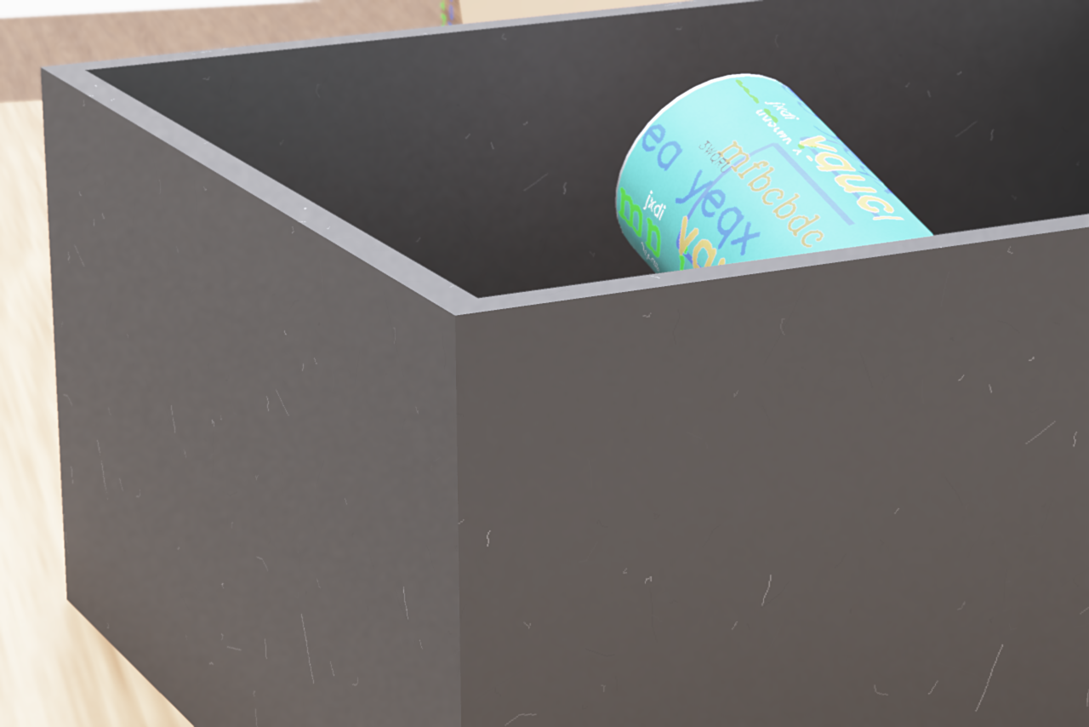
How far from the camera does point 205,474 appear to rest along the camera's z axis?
96.6 cm

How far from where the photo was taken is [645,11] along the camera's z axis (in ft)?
3.70

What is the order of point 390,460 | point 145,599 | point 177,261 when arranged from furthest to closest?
point 145,599 → point 177,261 → point 390,460

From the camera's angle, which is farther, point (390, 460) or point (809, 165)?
point (809, 165)

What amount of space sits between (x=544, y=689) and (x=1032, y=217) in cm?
43.7

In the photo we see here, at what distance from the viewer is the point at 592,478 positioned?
2.696 ft

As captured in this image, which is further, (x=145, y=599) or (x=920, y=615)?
(x=145, y=599)

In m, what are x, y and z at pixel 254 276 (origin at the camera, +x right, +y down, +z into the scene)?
(-0.075, -0.023, 0.909)

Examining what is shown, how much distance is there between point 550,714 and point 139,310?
0.23 meters

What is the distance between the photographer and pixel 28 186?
5.298 feet

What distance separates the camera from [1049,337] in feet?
2.85

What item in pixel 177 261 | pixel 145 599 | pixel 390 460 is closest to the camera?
pixel 390 460

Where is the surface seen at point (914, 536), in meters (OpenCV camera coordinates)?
(0.091, 0.043, 0.867)

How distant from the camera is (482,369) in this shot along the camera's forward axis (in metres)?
0.80

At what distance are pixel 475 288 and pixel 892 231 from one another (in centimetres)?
19.3

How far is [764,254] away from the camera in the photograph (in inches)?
38.55

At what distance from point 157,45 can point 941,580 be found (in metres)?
4.57

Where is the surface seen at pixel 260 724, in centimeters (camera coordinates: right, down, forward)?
(-7.7, 9.7, 95.2)

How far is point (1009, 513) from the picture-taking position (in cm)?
87.8

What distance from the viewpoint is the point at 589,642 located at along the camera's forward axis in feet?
2.73

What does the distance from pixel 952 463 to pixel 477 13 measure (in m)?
0.72

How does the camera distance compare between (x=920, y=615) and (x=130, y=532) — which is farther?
(x=130, y=532)

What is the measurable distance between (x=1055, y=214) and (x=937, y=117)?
0.06 meters
